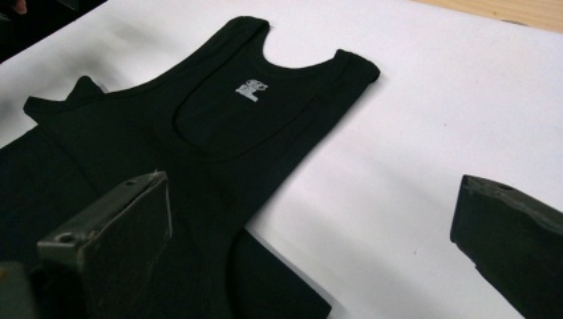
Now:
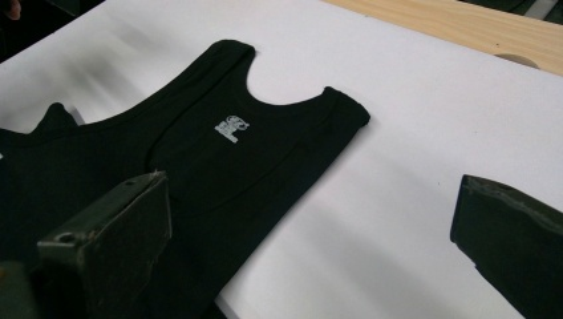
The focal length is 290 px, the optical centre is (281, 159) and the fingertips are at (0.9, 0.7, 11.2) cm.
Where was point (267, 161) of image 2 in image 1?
[287, 114]
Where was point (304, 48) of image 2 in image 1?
[316, 21]
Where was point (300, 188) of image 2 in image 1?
[318, 133]
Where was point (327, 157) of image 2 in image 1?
[342, 107]
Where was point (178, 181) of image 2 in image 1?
[204, 135]
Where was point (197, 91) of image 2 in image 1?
[217, 60]
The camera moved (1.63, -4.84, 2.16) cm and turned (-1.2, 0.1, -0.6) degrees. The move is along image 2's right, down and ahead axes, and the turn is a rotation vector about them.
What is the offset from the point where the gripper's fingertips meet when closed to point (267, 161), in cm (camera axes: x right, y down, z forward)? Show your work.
Same point in image 1: (287, 114)
Lens distortion: small
Corrected for the turn = (287, 114) rotated by (1.2, -0.1, 0.6) degrees = (287, 108)
Shift in y = 108 - 161 = -53 px
Pixels from centre = 108 - 159 = -51 px
Depth = (focal length * move down - pixels from centre * move ahead) / shift = (290 * (-4.84) - (-51) * 2.16) / (-53) = (-1403.6 - (-110.16)) / (-53) = -1293.44 / (-53) = 24.4 cm
Right of the camera = (x - centre x) * depth / focal length = (267 - 281) * 24.4 / 290 = -1.2 cm
Down from the camera = (y - centre y) * depth / focal length = (161 - 159) * 24.4 / 290 = 0.2 cm
Offset = (right, down, depth) - fingertips = (-1.2, 0.2, 24.4) - (0.9, 0.7, 11.2) = (-2.1, -0.5, 13.2) cm
Would the fingertips close on that exact spot? no
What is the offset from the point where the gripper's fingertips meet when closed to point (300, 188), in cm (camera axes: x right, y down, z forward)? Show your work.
Same point in image 1: (318, 133)
Lens distortion: small
Corrected for the turn = (318, 133) rotated by (1.2, -0.1, 0.6) degrees = (318, 127)
Shift in y = 127 - 188 = -61 px
Pixels from centre = 127 - 159 = -32 px
Depth = (focal length * move down - pixels from centre * move ahead) / shift = (290 * (-4.84) - (-32) * 2.16) / (-61) = (-1403.6 - (-69.12)) / (-61) = -1334.48 / (-61) = 21.9 cm
Right of the camera = (x - centre x) * depth / focal length = (300 - 281) * 21.9 / 290 = 1.4 cm
Down from the camera = (y - centre y) * depth / focal length = (188 - 159) * 21.9 / 290 = 2.2 cm
Offset = (right, down, depth) - fingertips = (1.4, 2.2, 21.9) - (0.9, 0.7, 11.2) = (0.5, 1.5, 10.7) cm
Would the fingertips close on that exact spot? no
